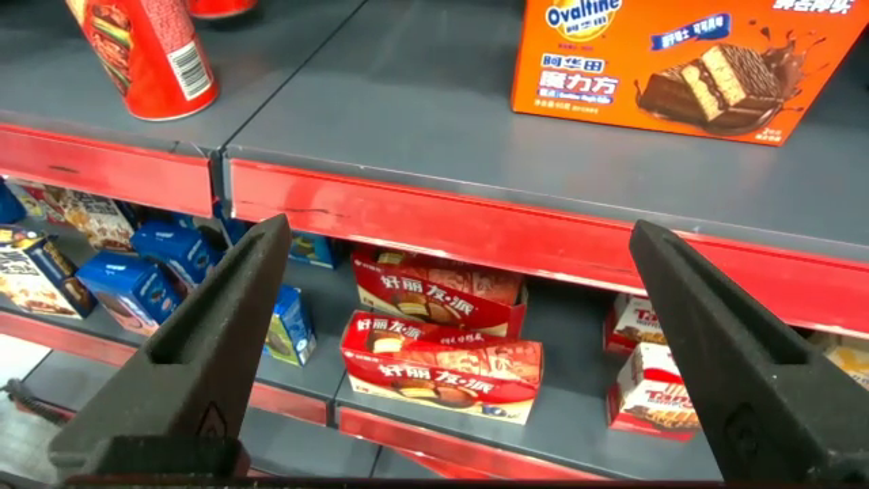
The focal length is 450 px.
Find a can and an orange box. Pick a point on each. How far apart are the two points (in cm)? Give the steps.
Can: at (140, 33), depth ≈ 30.1 cm
Orange box: at (686, 67), depth ≈ 26.8 cm
Gap in the image plane ≈ 35.4 cm
Depth gap = 30.1 - 26.8 = 3.3 cm
Distance = √(gap in the image plane² + depth gap²) = √(35.4² + 3.3²) = 35.6 cm
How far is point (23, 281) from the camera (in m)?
0.645
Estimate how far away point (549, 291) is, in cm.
70.2
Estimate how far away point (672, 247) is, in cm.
10.6
